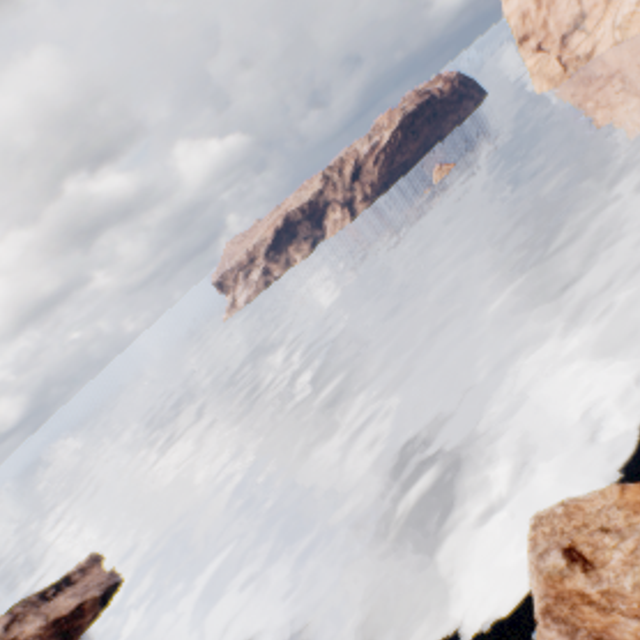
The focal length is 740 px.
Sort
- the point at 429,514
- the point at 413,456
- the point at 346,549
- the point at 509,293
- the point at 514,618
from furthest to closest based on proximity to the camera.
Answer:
the point at 509,293 > the point at 413,456 > the point at 346,549 > the point at 429,514 > the point at 514,618

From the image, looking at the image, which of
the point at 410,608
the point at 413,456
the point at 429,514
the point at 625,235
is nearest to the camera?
the point at 410,608

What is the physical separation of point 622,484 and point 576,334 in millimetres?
22060

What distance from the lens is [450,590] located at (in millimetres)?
43744

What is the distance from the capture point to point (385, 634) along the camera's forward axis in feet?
148

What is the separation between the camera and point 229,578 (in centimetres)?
7018

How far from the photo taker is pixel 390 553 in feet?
172

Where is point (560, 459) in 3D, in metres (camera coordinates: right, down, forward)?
(15.91, 9.24, 46.30)

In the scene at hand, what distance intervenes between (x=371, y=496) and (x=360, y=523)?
10.7 ft

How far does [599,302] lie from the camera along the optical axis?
60.0m

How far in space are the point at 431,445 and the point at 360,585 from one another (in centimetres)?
1453

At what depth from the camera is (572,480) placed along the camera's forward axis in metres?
43.7

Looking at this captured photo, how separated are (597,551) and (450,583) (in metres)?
11.4

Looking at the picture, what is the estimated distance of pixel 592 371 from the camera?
52.1m

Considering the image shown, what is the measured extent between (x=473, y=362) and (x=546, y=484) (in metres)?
24.8

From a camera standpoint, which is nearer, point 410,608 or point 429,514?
point 410,608

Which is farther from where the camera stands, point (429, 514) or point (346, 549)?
point (346, 549)

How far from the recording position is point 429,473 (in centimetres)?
5792

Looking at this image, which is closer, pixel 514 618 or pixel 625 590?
pixel 625 590

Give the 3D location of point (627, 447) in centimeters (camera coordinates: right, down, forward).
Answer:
(1864, 778, 4218)

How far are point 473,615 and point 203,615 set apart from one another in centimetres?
3509

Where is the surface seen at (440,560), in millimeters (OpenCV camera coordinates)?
(8131, 16042, 46978)

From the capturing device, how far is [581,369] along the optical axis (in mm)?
53569
